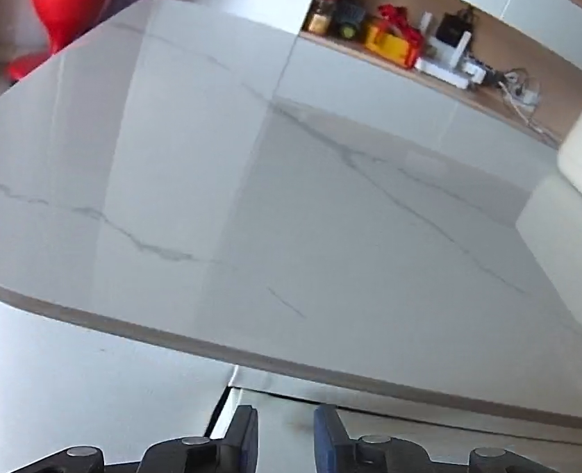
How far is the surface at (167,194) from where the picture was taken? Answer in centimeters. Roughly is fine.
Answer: About 21 centimeters
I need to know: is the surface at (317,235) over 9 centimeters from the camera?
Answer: Yes
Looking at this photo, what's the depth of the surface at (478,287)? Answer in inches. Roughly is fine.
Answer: About 10 inches
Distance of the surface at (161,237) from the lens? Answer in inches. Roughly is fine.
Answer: About 7 inches
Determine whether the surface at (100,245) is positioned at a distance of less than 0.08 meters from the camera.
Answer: No
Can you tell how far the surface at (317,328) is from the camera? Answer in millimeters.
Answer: About 177 millimeters
